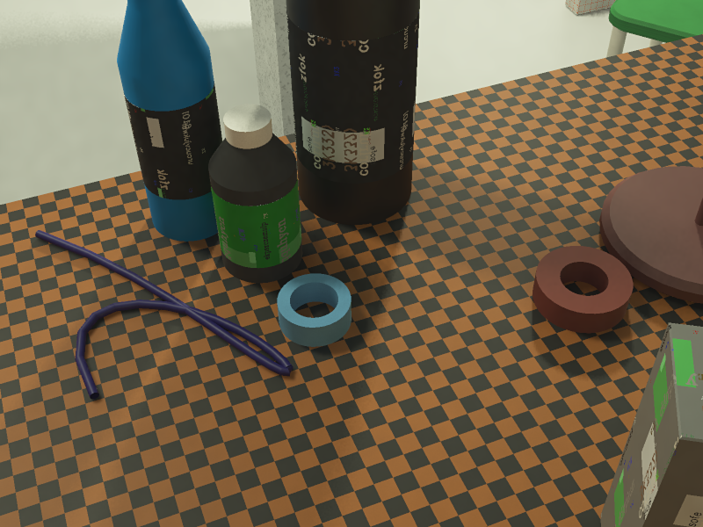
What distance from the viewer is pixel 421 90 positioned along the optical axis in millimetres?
2302

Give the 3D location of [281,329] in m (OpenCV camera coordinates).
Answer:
(-0.046, 0.044, 0.599)

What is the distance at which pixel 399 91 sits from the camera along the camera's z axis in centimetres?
60.5

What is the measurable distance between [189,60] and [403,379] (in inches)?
9.53

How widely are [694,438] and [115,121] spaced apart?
2048 millimetres

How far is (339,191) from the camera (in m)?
0.652

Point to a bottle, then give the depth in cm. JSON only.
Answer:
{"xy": [256, 198], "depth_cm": 57.7}

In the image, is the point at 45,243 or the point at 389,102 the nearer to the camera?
the point at 389,102

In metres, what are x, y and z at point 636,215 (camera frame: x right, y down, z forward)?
(0.205, -0.034, 0.650)

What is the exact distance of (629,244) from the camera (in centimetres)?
62.8

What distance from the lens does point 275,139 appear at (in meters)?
0.581

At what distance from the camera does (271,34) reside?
1934 mm

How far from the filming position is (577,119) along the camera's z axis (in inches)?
30.12

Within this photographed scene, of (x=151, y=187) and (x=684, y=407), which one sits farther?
(x=151, y=187)

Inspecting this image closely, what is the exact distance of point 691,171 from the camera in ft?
2.246

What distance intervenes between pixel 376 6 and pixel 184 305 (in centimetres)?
23.2

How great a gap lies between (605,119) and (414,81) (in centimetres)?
22.6

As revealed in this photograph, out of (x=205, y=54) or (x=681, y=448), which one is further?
(x=205, y=54)
